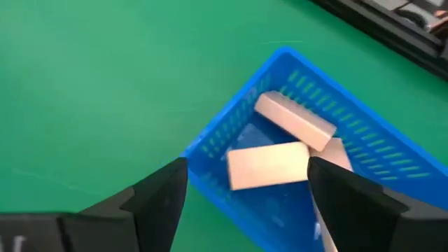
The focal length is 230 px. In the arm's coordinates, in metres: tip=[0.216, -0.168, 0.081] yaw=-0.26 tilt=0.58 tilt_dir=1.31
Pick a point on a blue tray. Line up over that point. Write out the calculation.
Blue tray: at (210, 157)
Spot straight below the gripper: (239, 168)
Gap right in the image ≈ -0.021 m
Gap up in the image ≈ 0.008 m
Image right, in the arm's axes = (cos(yaw), sin(yaw)) = (cos(-0.26), sin(-0.26)) = (0.966, -0.257)
Image up, in the arm's axes = (-sin(yaw), cos(yaw)) = (0.257, 0.966)
Move = gap right × image right + gap up × image up = -0.021 × (0.966, -0.257) + 0.008 × (0.257, 0.966) = (-0.018, 0.013) m
Goal = tip + move = (0.216, -0.168) + (-0.018, 0.013) = (0.198, -0.155) m
Length of the move = √((-0.018)² + 0.013²) = 0.022 m
Already lined up (within 0.02 m)? 0.022 ≥ 0.02, so no
